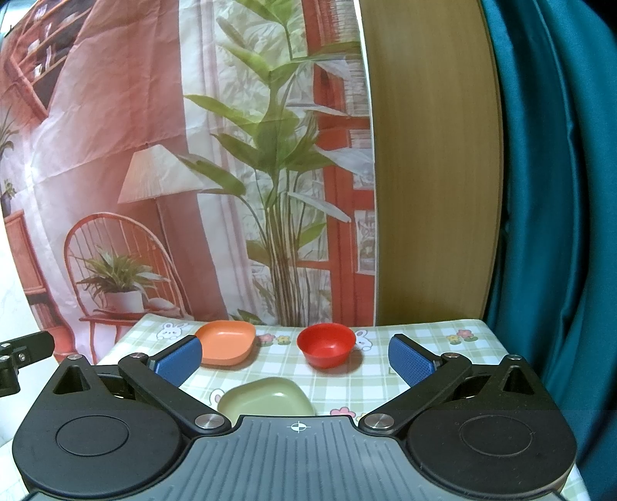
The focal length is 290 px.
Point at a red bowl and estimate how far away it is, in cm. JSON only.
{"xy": [327, 345], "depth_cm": 59.9}
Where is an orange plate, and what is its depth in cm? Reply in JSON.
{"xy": [228, 343], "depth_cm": 64.4}
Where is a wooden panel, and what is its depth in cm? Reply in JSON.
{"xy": [432, 174], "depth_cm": 56.9}
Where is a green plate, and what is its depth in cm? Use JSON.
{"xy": [266, 399], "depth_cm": 47.5}
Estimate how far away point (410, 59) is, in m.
0.478
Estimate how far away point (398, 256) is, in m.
0.648
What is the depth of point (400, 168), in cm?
57.9
